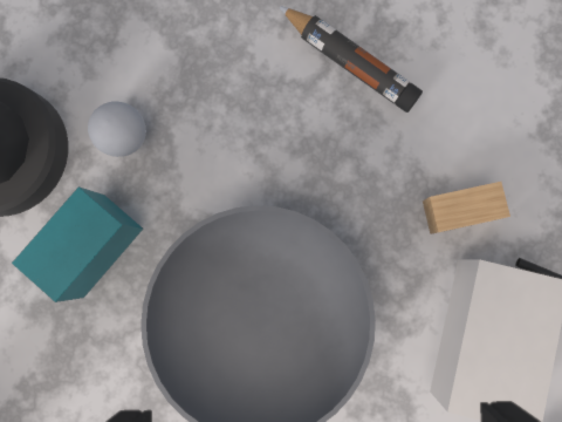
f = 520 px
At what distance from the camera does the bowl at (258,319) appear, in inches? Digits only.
13.1
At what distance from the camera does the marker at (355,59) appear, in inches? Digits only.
13.1
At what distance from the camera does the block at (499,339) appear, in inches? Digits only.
11.1
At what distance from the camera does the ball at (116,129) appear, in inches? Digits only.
12.7
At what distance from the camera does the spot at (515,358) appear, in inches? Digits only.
11.1
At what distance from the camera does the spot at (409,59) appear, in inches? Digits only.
13.7
